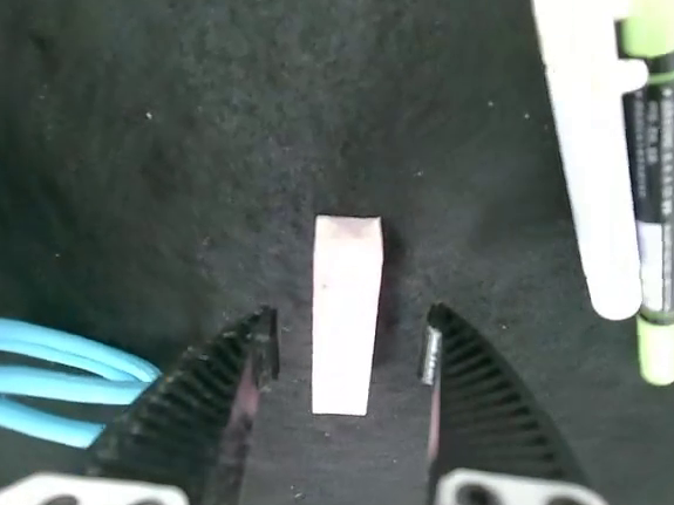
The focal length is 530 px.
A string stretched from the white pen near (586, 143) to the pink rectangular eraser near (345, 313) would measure 6.6 cm.
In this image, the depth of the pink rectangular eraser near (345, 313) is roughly 13.4 cm.
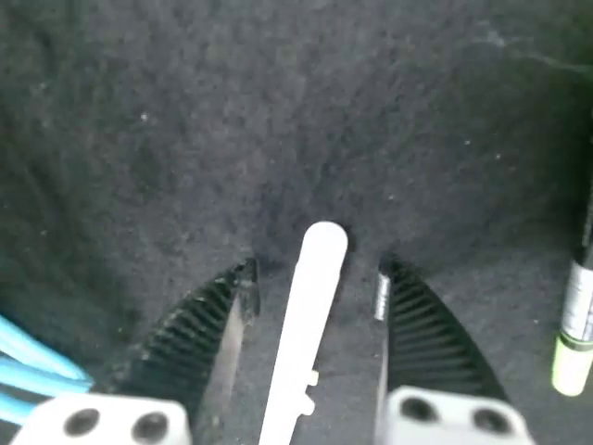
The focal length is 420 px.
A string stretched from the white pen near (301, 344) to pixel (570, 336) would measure 7.9 cm.
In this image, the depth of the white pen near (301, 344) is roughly 12.9 cm.
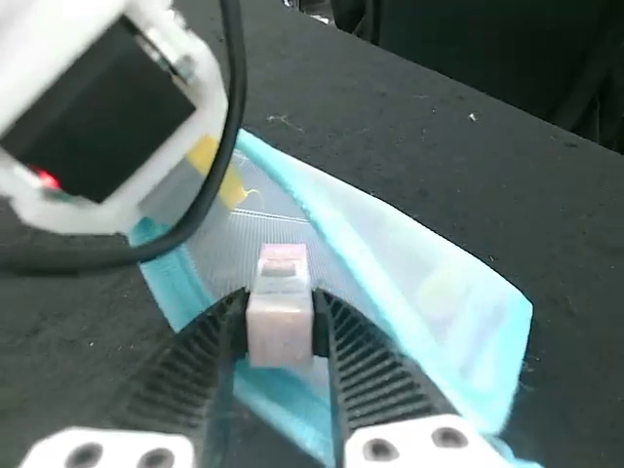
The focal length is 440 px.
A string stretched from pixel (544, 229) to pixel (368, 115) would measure 16.6 cm.
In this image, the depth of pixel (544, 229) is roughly 30.3 cm.
